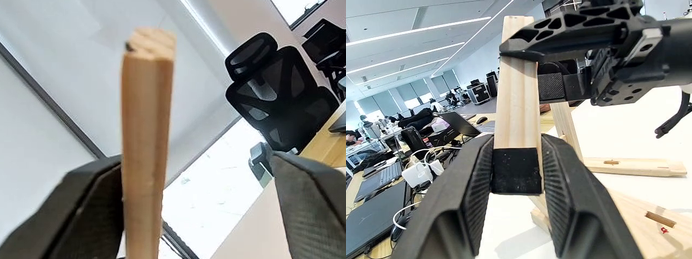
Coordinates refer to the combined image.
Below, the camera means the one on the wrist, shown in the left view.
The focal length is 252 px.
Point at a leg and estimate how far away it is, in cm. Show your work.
Location: (145, 178)
Opposite edges: (121, 176), (165, 179)
Apparent size = sqrt((165 - 121)^2 + (179 - 176)^2) = 44 px
Physical size: about 1.2 cm
Distance from the camera = focal length * physical size / apparent size = 252 * 1.2 / 44 = 6.9 cm
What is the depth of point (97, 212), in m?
0.071
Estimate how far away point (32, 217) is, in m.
0.061
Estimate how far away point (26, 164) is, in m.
1.312
